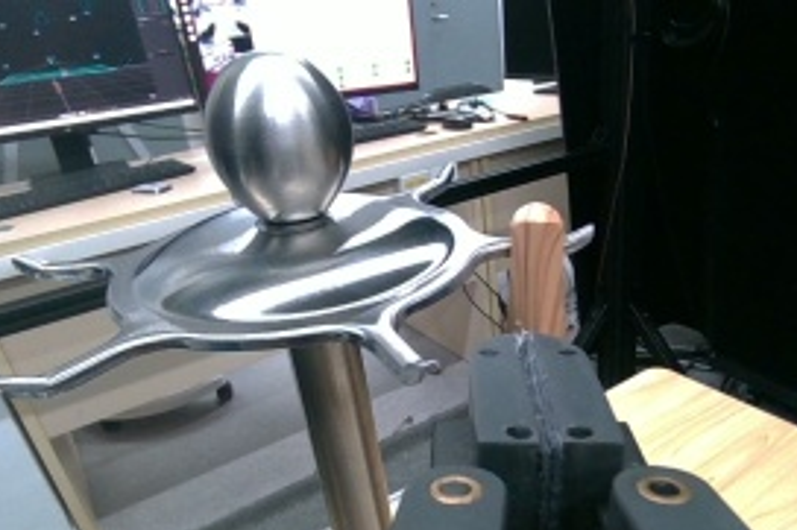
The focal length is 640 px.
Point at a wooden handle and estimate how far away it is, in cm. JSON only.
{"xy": [537, 229], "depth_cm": 13.8}
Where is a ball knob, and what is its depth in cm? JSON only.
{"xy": [276, 118], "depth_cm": 12.9}
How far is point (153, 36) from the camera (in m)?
1.486
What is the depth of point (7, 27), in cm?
133.3
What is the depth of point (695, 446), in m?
0.677
